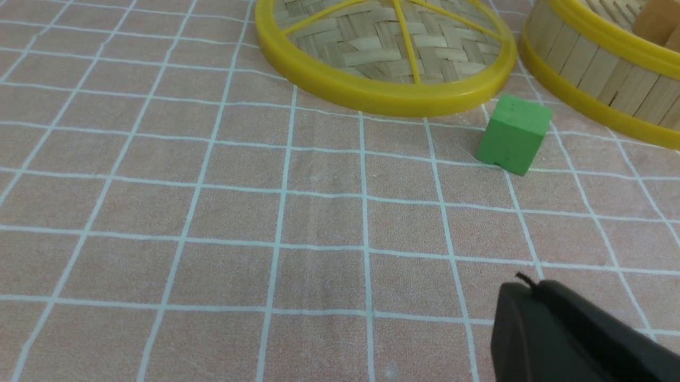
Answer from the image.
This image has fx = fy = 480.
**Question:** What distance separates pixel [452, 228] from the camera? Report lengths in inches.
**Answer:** Around 11.1 inches.

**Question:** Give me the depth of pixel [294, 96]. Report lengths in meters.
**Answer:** Approximately 0.350 meters.

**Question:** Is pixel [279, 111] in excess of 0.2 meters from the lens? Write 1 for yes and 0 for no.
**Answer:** 1

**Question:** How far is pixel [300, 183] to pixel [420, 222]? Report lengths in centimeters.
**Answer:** Straight line: 7.5 centimeters.

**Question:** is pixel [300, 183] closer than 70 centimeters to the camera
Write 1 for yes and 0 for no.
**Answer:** 1

